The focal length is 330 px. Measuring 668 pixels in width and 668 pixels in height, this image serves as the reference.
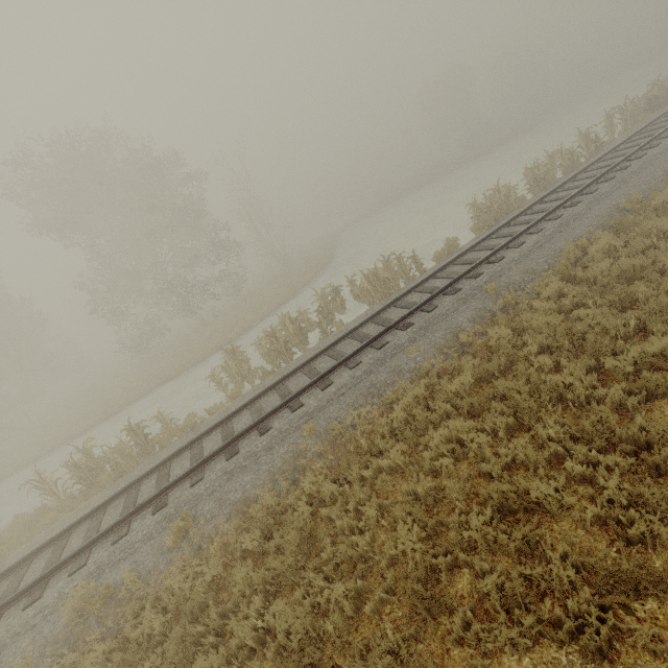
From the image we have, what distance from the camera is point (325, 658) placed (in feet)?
14.4

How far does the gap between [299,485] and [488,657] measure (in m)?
4.21

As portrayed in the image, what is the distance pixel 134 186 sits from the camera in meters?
24.2

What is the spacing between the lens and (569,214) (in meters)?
11.4

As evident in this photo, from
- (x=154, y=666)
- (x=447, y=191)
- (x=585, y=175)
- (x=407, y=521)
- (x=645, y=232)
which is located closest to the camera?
(x=407, y=521)

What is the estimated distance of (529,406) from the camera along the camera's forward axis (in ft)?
19.7

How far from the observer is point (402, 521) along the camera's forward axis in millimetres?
5312

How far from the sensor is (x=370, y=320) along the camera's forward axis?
11547mm

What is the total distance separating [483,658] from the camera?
12.0 feet

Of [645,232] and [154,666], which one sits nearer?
[154,666]

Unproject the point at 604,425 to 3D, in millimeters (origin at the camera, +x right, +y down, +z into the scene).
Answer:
(3852, 1299, 4750)

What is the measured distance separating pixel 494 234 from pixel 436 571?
12.1 metres

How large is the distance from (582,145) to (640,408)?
59.7 feet

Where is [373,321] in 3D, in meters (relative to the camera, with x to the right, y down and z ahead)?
(1.34, -0.41, 11.41)

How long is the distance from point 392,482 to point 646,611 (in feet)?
11.9

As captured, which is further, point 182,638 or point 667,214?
point 667,214

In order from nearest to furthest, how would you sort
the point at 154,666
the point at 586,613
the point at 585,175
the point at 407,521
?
1. the point at 586,613
2. the point at 407,521
3. the point at 154,666
4. the point at 585,175

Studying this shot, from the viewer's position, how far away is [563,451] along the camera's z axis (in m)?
4.98

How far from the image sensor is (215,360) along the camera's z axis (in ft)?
67.9

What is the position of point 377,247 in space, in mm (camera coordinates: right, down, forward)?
(3469, -6896, 26750)

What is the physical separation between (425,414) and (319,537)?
300cm
